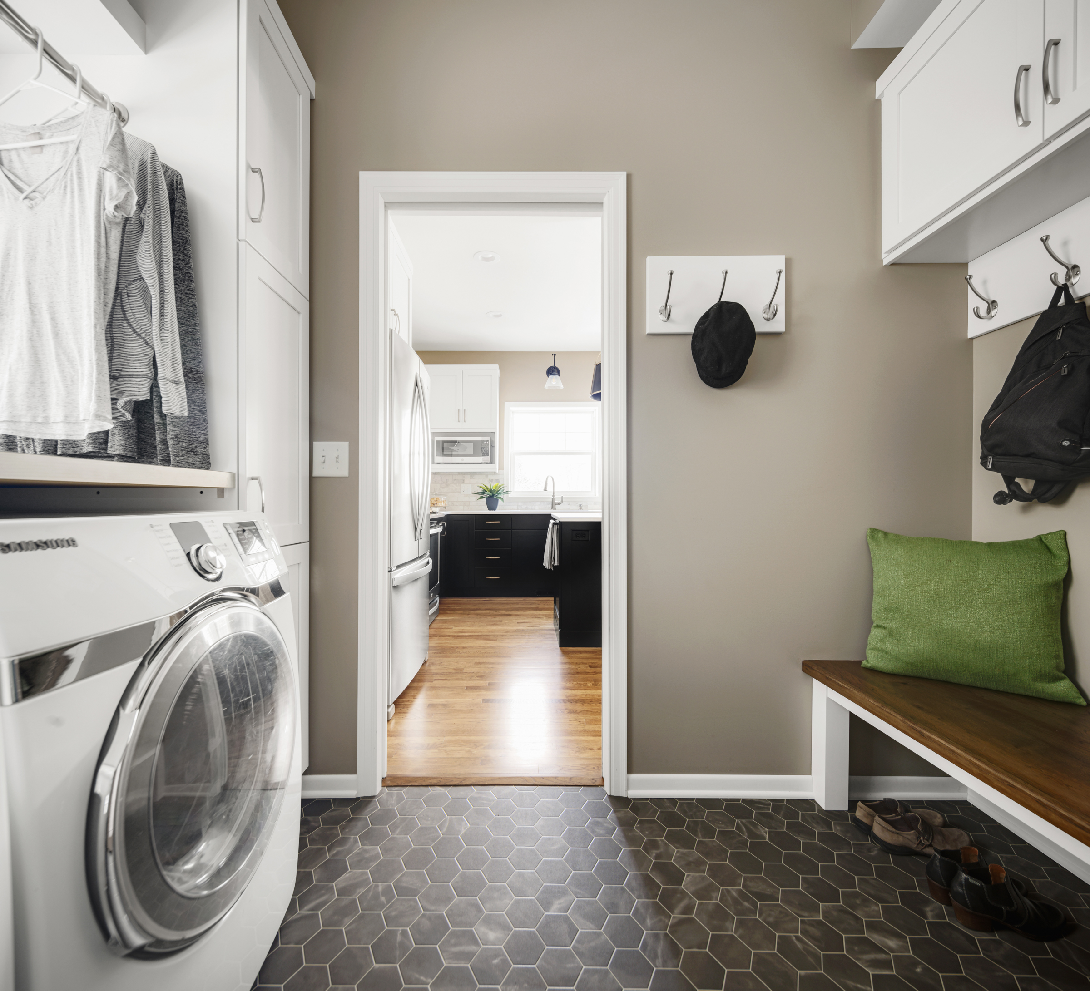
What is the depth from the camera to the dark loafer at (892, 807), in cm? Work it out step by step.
Edge pixels: (853, 824), (944, 814)
Physical size across the line of sight ≈ 27.5 cm
Size in pixels = √((944 − 853)² + (824 − 814)²) = 92 px
Focal length ≈ 550 px
Depth = focal length × physical size ÷ size in pixels = 550 × 27.5 ÷ 92 = 164.4 cm
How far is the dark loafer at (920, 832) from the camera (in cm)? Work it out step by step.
Edge pixels: (870, 834), (971, 838)
Physical size across the line of sight ≈ 28.3 cm
Size in pixels = √((971 − 870)² + (838 − 834)²) = 101 px
Depth = focal length × physical size ÷ size in pixels = 550 × 28.3 ÷ 101 = 154.1 cm
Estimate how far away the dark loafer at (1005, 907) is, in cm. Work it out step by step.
Edge pixels: (952, 903), (1075, 923)
Physical size across the line of sight ≈ 28.4 cm
Size in pixels = √((1075 − 952)² + (923 − 903)²) = 125 px
Depth = focal length × physical size ÷ size in pixels = 550 × 28.4 ÷ 125 = 125.0 cm
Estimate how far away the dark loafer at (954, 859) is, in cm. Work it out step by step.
Edge pixels: (931, 895), (1027, 881)
Physical size across the line of sight ≈ 24.1 cm
Size in pixels = √((1027 − 931)² + (895 − 881)²) = 97 px
Depth = focal length × physical size ÷ size in pixels = 550 × 24.1 ÷ 97 = 136.6 cm
